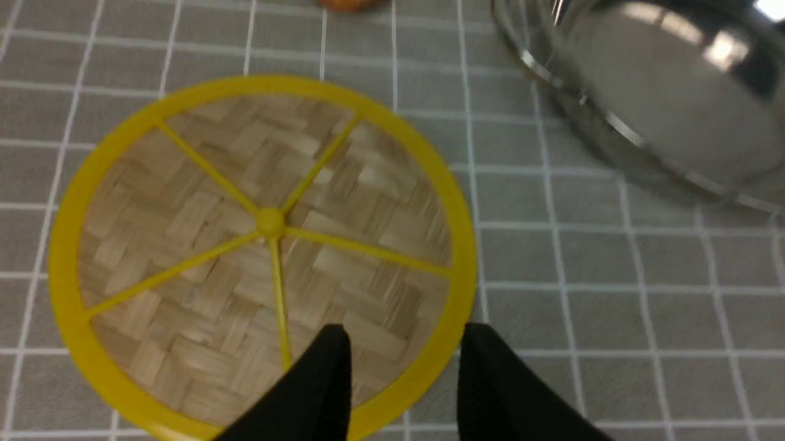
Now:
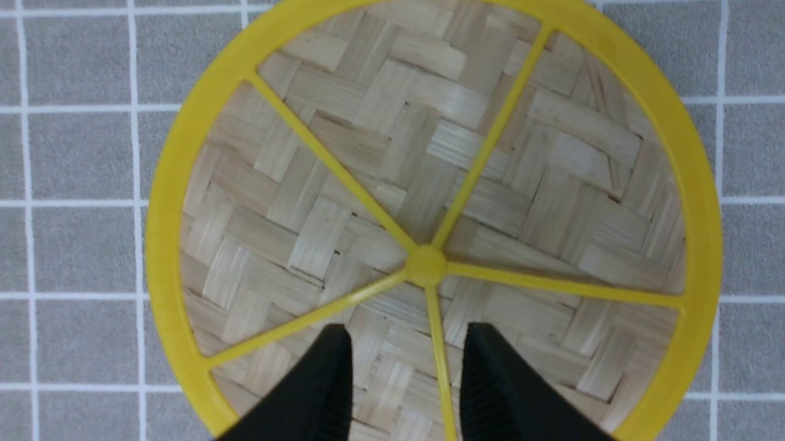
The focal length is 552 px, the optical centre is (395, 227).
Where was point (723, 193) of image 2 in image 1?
[479, 220]
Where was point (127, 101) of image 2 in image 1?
[60, 140]
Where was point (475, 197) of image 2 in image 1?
[308, 192]
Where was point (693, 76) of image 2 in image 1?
[454, 155]
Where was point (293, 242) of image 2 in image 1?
[173, 218]
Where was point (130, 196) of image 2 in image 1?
[45, 202]
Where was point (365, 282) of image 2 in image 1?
[225, 240]
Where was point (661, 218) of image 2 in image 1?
[433, 220]
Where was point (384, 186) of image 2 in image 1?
[246, 182]
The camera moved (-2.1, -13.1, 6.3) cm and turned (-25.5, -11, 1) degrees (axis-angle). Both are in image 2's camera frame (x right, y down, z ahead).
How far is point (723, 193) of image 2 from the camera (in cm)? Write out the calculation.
Same point in image 1: (479, 220)
Lens distortion: small
Corrected for the turn = (479, 220) rotated by (25.5, 11, -1) degrees = (609, -57)
Parallax in y = -57 - 193 = -250 px
Pixels from centre = -57 - 227 = -284 px
Depth = (focal length · move down - pixels from centre · move ahead) / parallax = (552 · (-13.1) - (-284) · 6.3) / (-250) = (-7231.2 - (-1789.2)) / (-250) = -5442 / (-250) = 21.8 cm
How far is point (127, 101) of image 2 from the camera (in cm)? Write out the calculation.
Same point in image 1: (60, 140)
Lens distortion: small
Corrected for the turn = (60, 140) rotated by (25.5, 11, -1) degrees = (144, -121)
Parallax in y = -121 - 101 = -222 px
Pixels from centre = -121 - 227 = -348 px
Depth = (focal length · move down - pixels from centre · move ahead) / parallax = (552 · (-13.1) - (-348) · 6.3) / (-222) = (-7231.2 - (-2192.4)) / (-222) = -5038.8 / (-222) = 22.7 cm
